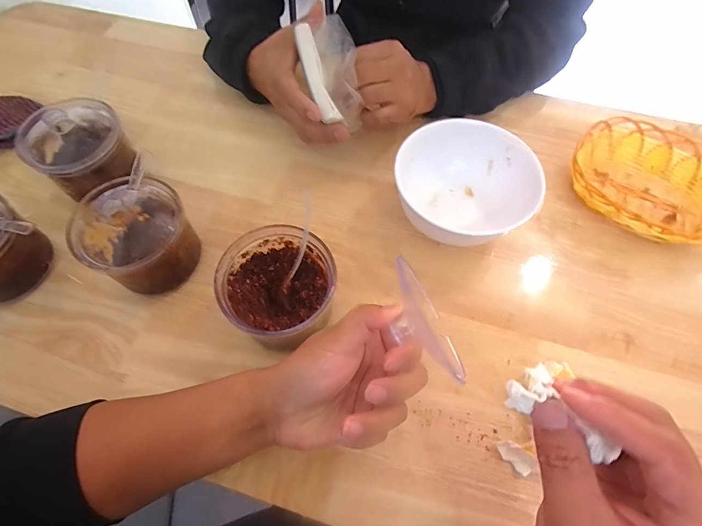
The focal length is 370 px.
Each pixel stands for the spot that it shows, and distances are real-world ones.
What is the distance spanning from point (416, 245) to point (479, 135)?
140 mm

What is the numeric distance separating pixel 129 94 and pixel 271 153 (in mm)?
241

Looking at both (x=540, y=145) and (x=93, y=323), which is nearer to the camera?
(x=93, y=323)

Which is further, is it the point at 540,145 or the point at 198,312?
the point at 540,145

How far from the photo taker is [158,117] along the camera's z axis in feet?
1.734

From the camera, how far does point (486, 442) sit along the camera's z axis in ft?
1.075

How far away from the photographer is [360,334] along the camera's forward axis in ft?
0.835

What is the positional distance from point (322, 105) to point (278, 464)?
0.353 metres

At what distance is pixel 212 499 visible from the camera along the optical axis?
917mm

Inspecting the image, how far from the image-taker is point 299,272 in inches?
13.98

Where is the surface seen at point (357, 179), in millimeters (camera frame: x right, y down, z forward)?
(7, -107, 473)

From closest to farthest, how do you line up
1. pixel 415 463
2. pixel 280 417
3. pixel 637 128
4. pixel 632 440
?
pixel 632 440
pixel 280 417
pixel 415 463
pixel 637 128

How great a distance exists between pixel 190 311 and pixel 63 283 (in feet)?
0.513

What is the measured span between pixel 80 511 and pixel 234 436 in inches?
5.03

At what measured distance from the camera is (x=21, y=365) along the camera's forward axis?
13.89 inches

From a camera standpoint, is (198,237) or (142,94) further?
(142,94)

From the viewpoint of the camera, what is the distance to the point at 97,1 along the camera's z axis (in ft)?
2.789

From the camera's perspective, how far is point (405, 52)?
0.411m

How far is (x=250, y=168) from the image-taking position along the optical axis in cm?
48.1

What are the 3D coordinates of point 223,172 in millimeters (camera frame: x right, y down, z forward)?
(-167, -117, 475)

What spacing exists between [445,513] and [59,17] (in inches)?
35.79

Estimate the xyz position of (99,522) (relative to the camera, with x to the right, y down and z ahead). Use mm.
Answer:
(-198, 205, 274)

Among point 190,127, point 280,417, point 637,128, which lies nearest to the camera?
point 280,417
